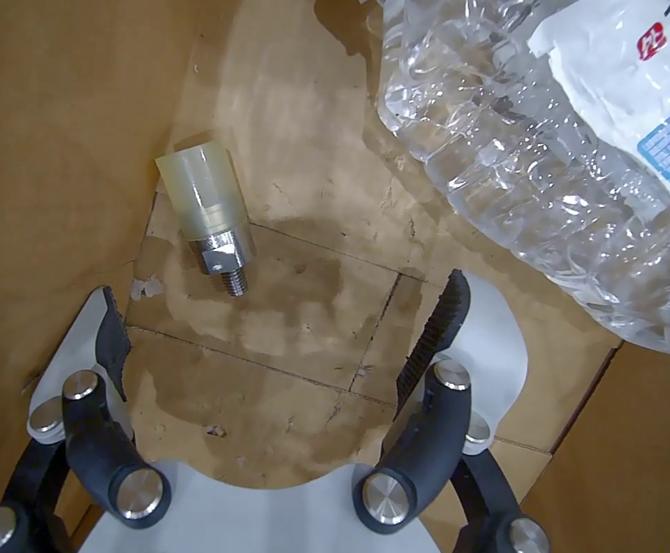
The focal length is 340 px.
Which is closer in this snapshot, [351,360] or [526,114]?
[526,114]

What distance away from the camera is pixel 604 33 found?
8.5 cm

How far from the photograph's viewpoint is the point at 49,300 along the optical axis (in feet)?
0.267

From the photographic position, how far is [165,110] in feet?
0.371

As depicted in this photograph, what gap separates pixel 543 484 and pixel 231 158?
0.213m

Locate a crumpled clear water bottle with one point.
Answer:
[554, 110]

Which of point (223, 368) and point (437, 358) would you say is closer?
point (437, 358)

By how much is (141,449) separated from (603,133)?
21.5 centimetres

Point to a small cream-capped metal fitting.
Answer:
(209, 216)

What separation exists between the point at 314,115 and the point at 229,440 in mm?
150

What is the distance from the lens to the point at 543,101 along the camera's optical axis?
9.6 centimetres

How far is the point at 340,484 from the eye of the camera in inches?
2.42

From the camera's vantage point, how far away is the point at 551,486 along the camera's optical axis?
175 mm

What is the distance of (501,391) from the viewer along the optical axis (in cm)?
8.4

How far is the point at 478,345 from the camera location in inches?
3.44

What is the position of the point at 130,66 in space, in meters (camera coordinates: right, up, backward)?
(-0.058, 0.059, -0.085)

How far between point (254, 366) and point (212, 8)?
14.6 cm

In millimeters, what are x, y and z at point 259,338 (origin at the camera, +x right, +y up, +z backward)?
(-36, -29, -147)

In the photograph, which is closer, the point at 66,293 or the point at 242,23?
the point at 66,293
